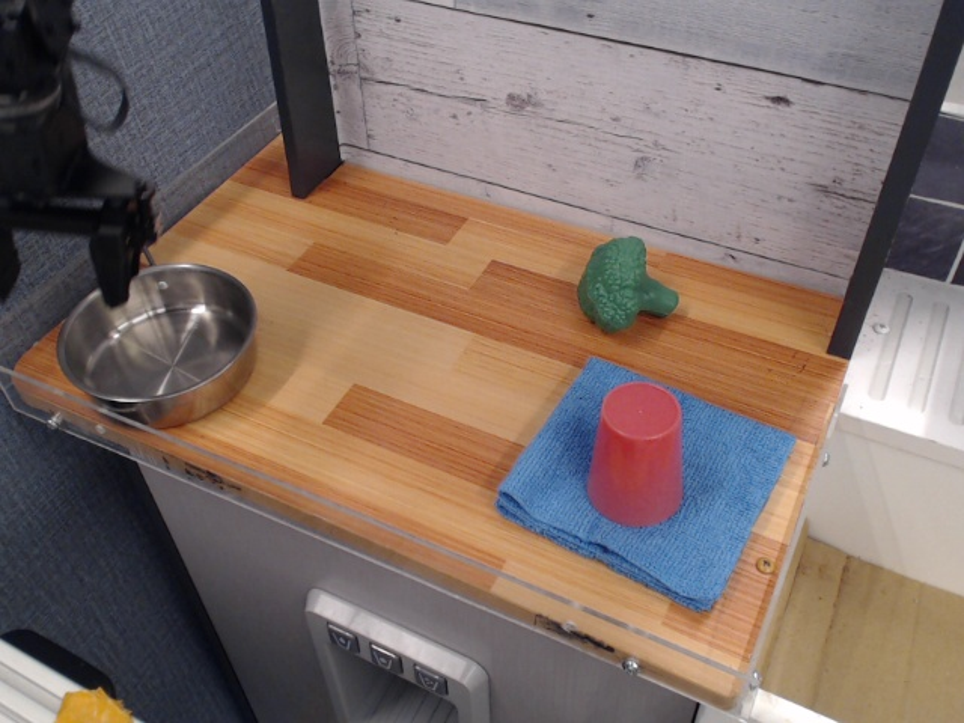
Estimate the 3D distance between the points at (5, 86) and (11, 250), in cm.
10.9
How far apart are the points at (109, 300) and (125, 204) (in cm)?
5.1
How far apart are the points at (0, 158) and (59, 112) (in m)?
0.031
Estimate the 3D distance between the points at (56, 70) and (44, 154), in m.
0.036
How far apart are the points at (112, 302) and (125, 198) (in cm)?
6.0
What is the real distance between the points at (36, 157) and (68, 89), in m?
0.039
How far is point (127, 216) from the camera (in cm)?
41.5
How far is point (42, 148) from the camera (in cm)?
37.7
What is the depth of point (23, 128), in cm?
36.9
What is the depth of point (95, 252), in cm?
41.2
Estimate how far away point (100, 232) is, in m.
0.404
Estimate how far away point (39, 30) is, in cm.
34.5
